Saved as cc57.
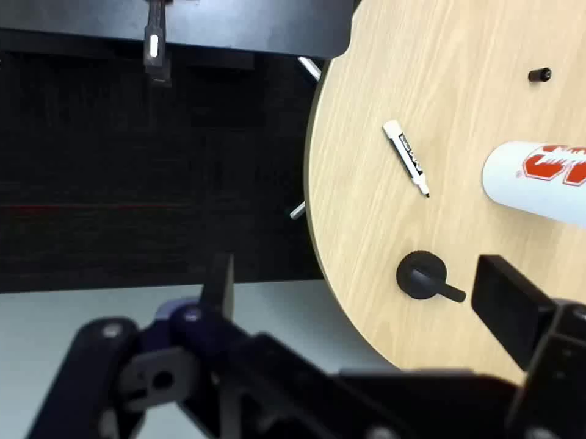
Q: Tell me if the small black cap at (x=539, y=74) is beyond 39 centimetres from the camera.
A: yes
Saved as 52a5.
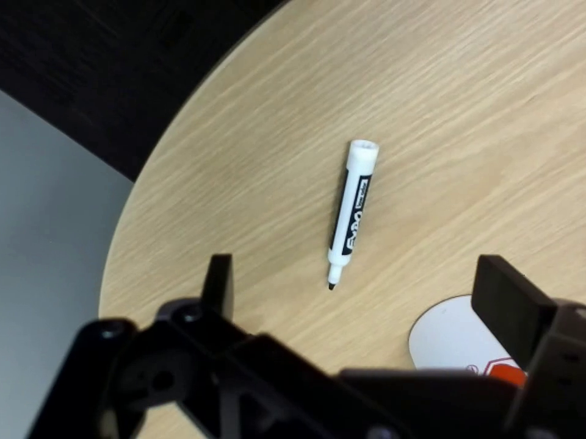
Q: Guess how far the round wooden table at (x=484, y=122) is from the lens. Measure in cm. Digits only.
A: 30.5
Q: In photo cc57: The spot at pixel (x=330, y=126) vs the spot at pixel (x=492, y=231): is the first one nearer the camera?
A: yes
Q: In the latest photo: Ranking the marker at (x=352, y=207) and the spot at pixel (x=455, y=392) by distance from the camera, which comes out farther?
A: marker at (x=352, y=207)
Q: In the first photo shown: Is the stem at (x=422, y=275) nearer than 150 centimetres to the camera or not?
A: yes
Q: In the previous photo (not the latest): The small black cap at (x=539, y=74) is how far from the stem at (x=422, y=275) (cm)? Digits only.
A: 31.1
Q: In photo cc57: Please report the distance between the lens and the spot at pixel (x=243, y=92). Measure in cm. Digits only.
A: 125.2
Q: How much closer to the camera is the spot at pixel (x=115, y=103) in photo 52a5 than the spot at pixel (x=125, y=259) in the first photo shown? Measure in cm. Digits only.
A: 27.9
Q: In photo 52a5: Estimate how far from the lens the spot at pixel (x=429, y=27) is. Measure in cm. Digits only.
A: 27.1
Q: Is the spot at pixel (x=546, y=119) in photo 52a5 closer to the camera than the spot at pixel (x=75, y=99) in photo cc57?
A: yes
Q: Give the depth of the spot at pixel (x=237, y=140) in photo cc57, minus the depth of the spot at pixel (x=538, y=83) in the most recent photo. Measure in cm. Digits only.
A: 98.0
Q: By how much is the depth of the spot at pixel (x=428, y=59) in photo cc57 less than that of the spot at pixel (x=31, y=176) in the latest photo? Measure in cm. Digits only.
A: 15.1
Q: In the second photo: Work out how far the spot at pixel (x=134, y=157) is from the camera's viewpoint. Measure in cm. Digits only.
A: 104.5
